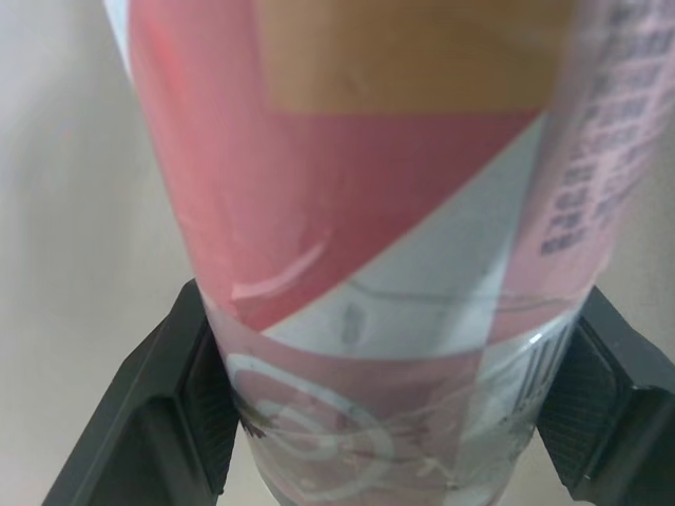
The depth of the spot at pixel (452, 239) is 49 mm.
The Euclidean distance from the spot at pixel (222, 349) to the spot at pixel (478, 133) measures 47 mm.
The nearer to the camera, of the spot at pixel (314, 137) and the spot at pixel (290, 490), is the spot at pixel (314, 137).
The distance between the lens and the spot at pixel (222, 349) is 63 mm.
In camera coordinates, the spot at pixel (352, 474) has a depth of 60 mm.
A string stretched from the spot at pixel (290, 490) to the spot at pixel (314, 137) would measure 58 mm.
